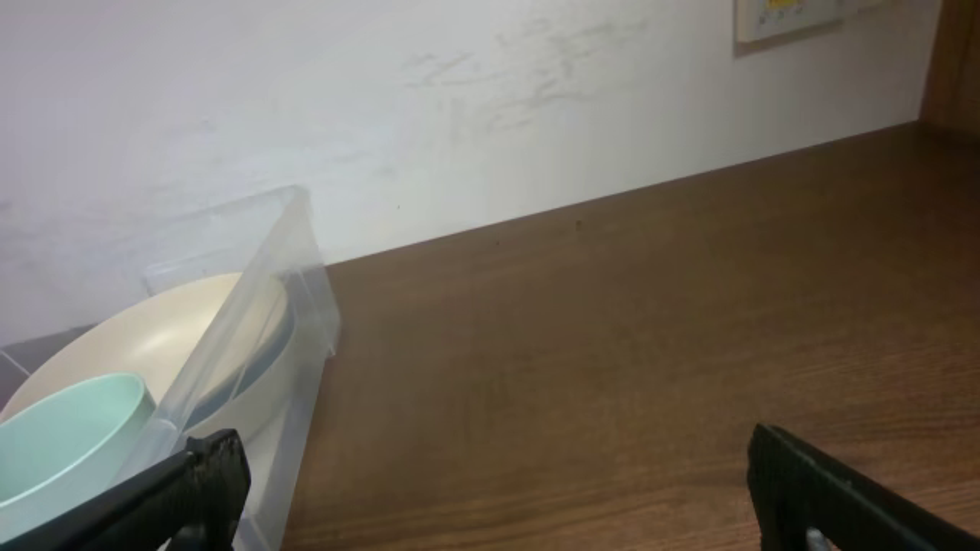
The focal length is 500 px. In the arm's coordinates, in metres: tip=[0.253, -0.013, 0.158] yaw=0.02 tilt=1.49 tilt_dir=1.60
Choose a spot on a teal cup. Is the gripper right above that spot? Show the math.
Teal cup: pixel (69, 436)
Going straight down, the gripper lands: below the image
Gap right in the image ≈ -0.218 m
Gap up in the image ≈ 0.100 m
Image right, in the arm's axes = (cos(yaw), sin(yaw)) = (cos(0.02), sin(0.02)) = (1.000, 0.020)
Image up, in the arm's axes = (-sin(yaw), cos(yaw)) = (-0.020, 1.000)
Move = gap right * image right + gap up * image up = -0.218 * (1.000, 0.020) + 0.100 * (-0.020, 1.000) = (-0.220, 0.096) m
Target = tip + move = (0.253, -0.013) + (-0.220, 0.096) = (0.033, 0.083) m
Distance to move = sqrt((-0.220)^2 + 0.096^2) = 0.240 m
Lined up (within 0.02 m)? 0.240 >= 0.02, so no
